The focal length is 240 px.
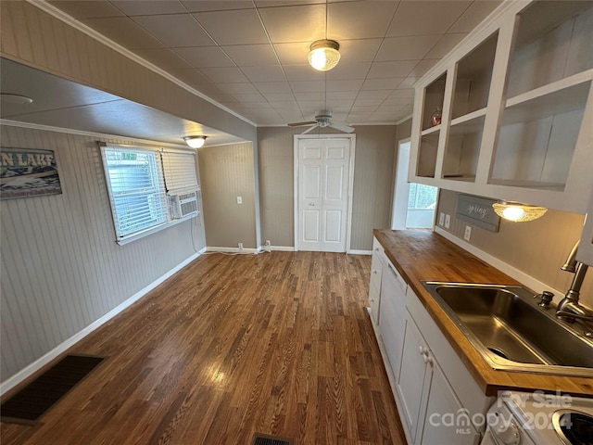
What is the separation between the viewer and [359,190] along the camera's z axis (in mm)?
4457

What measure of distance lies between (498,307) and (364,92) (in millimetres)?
2211

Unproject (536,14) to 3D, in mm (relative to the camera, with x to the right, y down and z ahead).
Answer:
(1138, -984, 1118)

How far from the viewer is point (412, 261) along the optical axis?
1.80 m

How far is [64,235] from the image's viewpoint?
7.45ft

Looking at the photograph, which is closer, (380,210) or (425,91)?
(425,91)

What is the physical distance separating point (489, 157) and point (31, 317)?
358 centimetres

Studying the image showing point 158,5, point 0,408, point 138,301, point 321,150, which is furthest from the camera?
point 321,150

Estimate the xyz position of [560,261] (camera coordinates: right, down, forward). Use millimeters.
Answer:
(1375, 205, 1232)

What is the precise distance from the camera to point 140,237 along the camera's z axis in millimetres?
3105

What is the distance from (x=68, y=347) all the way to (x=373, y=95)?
4021 millimetres

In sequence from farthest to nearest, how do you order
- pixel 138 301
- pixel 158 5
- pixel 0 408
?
pixel 138 301, pixel 0 408, pixel 158 5

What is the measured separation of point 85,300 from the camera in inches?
97.5

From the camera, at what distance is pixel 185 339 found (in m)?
2.40

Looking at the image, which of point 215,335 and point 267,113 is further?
point 267,113

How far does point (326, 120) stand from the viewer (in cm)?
311

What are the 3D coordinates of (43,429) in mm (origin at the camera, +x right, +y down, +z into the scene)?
(-1693, 1384, 1579)

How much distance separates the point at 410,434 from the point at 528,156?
1.79 metres

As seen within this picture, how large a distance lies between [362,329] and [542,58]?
2.48 metres

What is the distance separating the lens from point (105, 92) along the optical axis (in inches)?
54.4

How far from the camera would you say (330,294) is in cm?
328

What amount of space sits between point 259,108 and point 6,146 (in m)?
2.36

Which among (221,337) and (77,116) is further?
(221,337)
